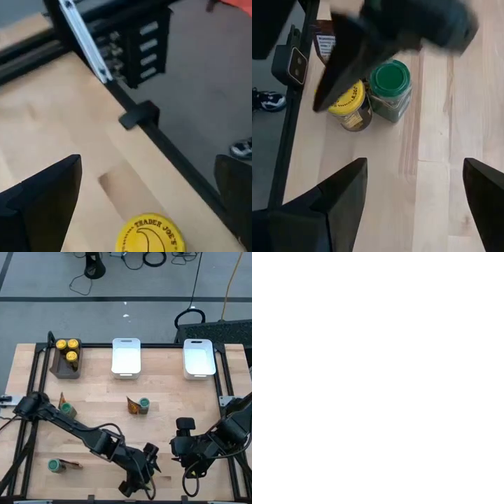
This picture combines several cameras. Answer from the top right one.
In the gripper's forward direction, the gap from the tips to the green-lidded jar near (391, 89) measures 14cm.
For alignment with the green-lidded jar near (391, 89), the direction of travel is left.
